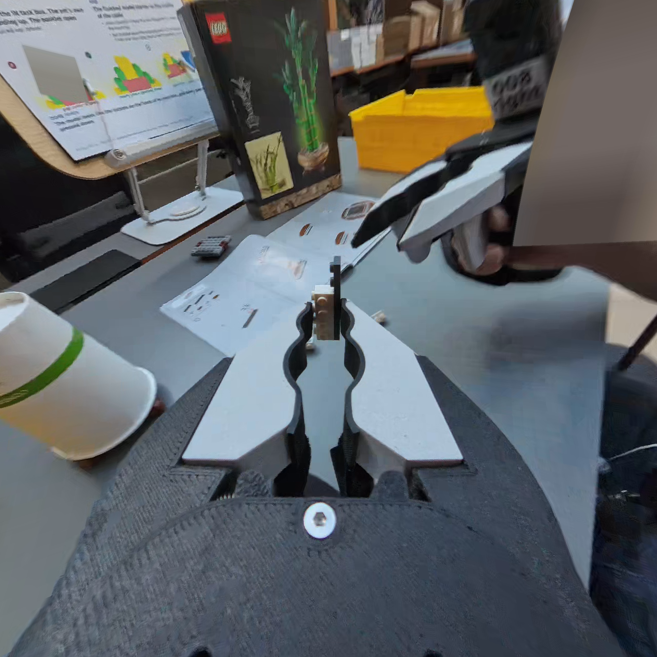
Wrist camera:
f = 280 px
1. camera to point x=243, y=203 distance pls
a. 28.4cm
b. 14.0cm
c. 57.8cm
c
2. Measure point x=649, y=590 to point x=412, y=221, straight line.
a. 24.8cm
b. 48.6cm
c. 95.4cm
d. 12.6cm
a
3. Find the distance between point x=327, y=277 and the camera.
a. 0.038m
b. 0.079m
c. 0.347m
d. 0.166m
c
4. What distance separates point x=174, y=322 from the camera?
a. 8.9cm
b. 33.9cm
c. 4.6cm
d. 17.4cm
b
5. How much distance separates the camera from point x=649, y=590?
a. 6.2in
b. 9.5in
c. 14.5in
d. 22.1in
a
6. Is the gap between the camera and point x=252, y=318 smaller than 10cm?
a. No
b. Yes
a
